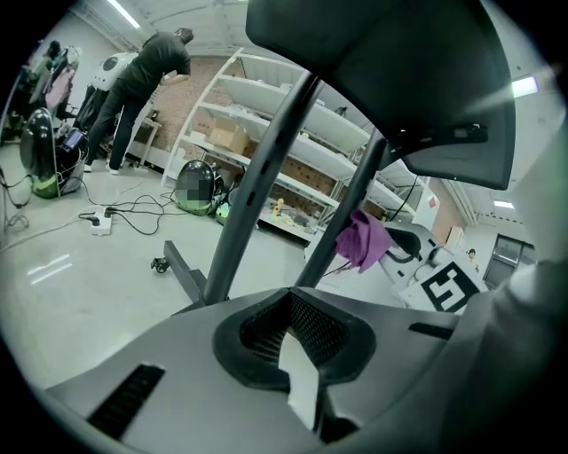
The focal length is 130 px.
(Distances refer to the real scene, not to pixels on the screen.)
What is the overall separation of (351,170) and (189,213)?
1.565 meters

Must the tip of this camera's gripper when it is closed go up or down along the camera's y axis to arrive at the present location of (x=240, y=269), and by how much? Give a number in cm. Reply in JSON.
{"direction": "down", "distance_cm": 17.4}

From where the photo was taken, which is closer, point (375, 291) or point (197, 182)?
point (375, 291)

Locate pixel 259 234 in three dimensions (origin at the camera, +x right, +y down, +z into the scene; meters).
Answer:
(-0.259, 0.107, 1.267)

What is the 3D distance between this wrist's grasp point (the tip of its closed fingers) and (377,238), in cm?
14.5

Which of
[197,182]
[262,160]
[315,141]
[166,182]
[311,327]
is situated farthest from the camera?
[315,141]

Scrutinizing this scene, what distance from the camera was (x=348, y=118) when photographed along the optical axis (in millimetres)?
1521

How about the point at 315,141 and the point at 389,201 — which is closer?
the point at 389,201

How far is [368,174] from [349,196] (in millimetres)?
65

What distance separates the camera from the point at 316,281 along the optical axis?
0.972 ft

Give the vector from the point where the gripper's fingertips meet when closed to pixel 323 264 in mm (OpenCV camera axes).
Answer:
(74, 39, 178)

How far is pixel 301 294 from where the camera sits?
0.094 meters

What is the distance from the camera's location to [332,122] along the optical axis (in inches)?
48.83

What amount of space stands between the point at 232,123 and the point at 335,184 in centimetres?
152.1

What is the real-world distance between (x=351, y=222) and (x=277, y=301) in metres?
0.233

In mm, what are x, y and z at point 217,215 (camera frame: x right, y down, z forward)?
(-544, -60, 993)

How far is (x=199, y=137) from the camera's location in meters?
1.140

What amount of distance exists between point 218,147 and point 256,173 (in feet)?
4.278

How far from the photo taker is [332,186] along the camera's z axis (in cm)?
190.1

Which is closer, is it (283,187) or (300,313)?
(300,313)

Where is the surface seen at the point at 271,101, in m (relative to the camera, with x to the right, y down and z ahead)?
(-0.186, -1.464, 1.273)

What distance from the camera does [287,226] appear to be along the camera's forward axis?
1318 millimetres

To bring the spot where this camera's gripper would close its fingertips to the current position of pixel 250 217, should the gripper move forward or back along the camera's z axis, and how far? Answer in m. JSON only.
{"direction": "forward", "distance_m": 0.091}

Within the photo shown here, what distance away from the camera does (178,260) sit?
12.38 inches

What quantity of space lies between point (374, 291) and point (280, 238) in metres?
1.113

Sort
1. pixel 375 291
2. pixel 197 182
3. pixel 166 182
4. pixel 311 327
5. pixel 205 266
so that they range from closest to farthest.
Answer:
pixel 311 327, pixel 375 291, pixel 205 266, pixel 197 182, pixel 166 182

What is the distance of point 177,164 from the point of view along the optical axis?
1692 mm
